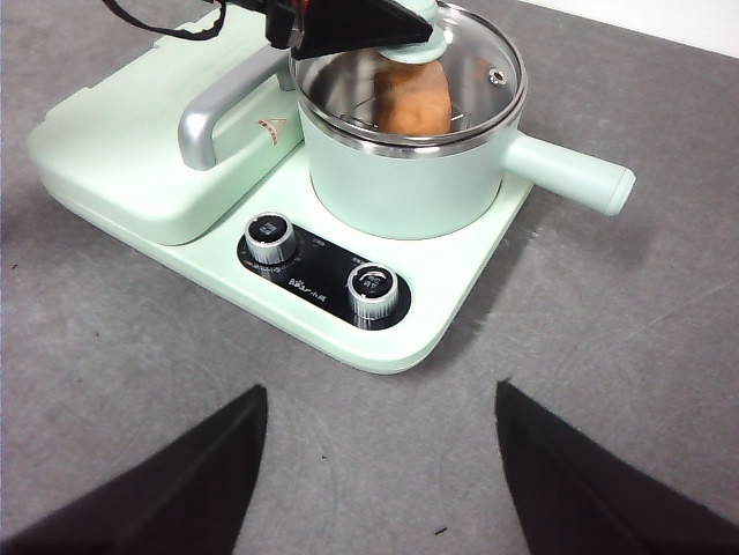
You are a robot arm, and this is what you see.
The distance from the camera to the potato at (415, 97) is 35 cm.
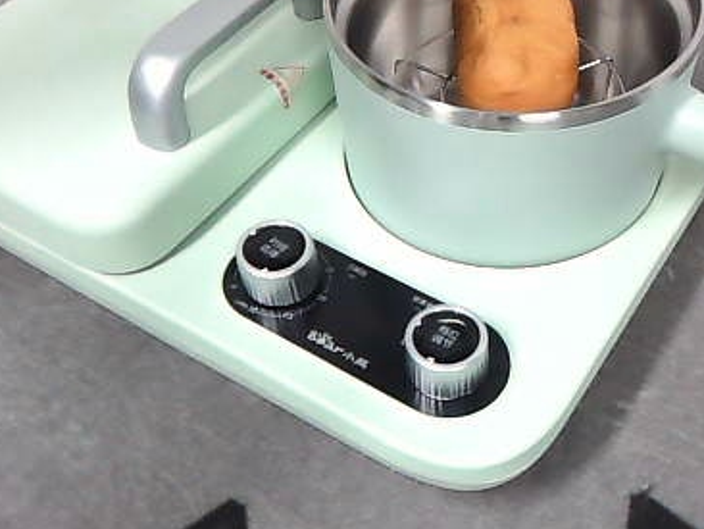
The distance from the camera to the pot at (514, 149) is 32 cm.
